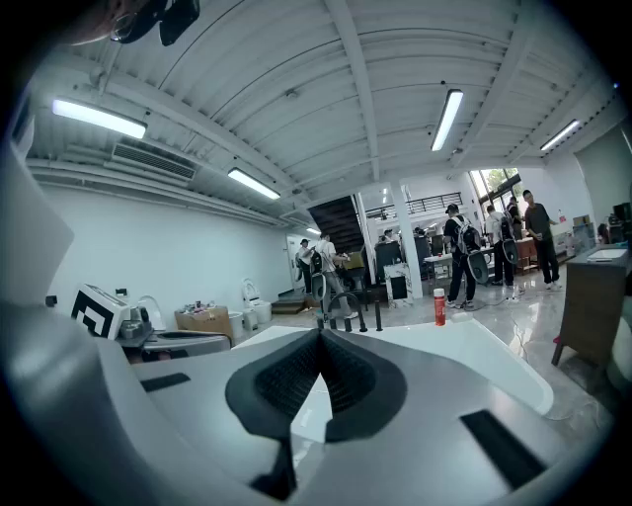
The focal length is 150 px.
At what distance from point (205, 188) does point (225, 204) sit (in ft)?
1.839

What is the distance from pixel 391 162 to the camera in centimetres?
286.5

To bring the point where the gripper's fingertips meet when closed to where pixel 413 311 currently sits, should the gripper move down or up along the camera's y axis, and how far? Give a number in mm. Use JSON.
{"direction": "down", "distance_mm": 1014}

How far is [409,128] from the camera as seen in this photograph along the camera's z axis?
6.134ft

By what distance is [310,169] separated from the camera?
9.486 feet

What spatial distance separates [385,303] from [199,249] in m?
4.254

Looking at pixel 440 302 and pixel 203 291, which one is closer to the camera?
pixel 440 302

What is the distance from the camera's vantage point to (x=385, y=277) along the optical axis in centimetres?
278.1

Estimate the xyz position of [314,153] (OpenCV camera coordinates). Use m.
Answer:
(-0.051, -1.826, 2.439)

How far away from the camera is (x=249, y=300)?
334.1cm

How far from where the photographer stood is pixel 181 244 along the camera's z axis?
2.375 m

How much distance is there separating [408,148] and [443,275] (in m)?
3.223

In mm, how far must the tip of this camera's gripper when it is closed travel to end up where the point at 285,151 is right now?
2861

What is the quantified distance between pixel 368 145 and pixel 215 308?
385.3 centimetres

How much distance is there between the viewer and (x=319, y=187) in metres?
3.702

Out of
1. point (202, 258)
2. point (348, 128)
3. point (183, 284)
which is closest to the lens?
point (348, 128)

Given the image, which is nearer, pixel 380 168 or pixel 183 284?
pixel 183 284

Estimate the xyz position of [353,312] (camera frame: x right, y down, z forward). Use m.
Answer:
(0.729, 1.216, 2.878)

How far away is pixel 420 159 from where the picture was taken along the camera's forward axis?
8.956 ft

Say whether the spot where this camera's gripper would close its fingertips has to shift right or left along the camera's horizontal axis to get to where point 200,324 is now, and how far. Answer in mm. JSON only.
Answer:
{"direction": "left", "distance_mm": 1637}

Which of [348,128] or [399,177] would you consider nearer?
[348,128]

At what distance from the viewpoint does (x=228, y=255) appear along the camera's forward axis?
3370 millimetres

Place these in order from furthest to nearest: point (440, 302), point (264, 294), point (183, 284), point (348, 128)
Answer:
point (264, 294)
point (183, 284)
point (348, 128)
point (440, 302)

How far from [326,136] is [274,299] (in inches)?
172.96

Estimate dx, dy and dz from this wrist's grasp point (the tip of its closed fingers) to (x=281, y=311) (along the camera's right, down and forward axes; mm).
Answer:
(-919, 1484, 3598)

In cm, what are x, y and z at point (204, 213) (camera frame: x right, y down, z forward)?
(-260.2, -91.0, 291.9)

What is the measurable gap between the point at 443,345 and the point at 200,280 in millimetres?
3727
